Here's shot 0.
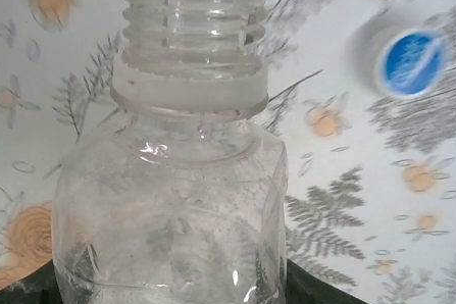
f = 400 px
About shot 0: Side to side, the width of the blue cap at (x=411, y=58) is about 2.5 cm.
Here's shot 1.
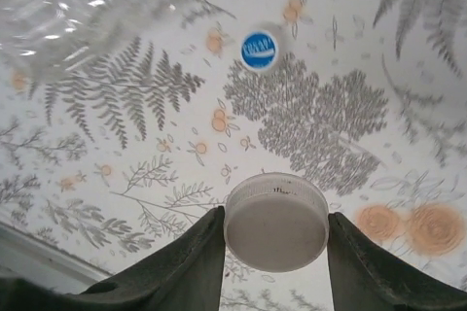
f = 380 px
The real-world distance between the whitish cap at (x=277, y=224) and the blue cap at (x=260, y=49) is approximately 16.4 cm.
